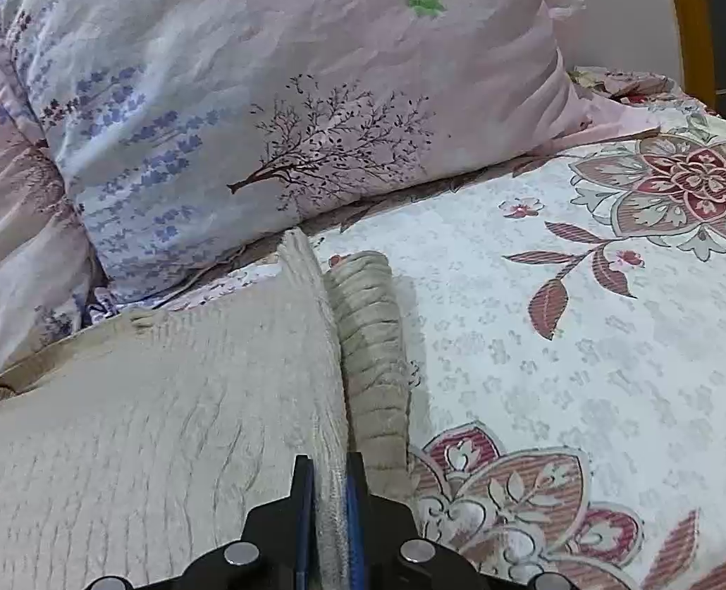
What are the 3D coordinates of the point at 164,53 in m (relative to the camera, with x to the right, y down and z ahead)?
(-0.120, -0.159, 0.225)

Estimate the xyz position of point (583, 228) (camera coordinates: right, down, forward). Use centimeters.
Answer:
(12.5, -4.2, 22.3)

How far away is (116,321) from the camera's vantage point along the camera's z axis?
0.292 meters

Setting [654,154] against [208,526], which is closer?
[208,526]

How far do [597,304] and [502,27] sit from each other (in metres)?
0.185

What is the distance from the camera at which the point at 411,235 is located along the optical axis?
26.8 cm

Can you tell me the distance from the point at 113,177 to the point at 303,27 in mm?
166

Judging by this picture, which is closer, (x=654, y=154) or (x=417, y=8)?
(x=417, y=8)

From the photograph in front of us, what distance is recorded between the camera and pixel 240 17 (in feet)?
0.708

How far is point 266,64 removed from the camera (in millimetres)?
231

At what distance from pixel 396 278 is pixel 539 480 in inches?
5.49

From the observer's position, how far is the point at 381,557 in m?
0.074

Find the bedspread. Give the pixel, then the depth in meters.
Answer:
[648, 352], 0.154 meters

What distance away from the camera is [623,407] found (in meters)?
0.141

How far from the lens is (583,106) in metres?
0.302

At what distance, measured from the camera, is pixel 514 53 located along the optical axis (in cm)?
24.5

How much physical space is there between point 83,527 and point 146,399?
0.080 metres

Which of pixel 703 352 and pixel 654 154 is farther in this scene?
pixel 654 154

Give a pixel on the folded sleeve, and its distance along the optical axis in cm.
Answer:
(376, 352), 17.9 cm
